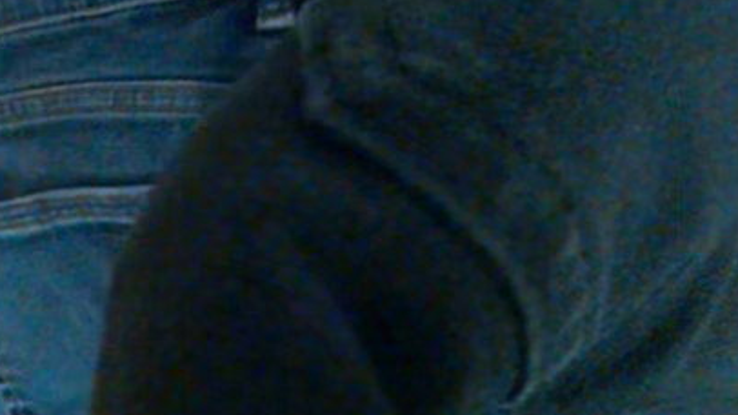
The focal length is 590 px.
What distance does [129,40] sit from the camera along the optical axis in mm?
232

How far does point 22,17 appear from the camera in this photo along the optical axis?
23.7 centimetres

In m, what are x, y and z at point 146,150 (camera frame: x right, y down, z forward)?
(-0.089, -0.023, 0.230)

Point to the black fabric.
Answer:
(469,232)

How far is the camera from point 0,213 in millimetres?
247

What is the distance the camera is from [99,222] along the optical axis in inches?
9.28

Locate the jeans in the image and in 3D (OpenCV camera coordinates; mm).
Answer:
(35, 268), at (-146, 26, 246)

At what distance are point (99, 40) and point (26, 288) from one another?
4.41 inches

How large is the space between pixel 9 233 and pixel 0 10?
0.095 metres

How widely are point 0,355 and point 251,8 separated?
0.192 m

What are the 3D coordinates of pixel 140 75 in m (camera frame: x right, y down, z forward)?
(-0.091, -0.052, 0.230)

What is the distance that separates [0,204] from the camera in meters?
0.247

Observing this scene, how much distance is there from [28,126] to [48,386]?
115 mm

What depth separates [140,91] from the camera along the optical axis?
0.229 metres

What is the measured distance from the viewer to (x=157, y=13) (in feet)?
0.756

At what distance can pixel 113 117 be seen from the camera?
23.1 cm
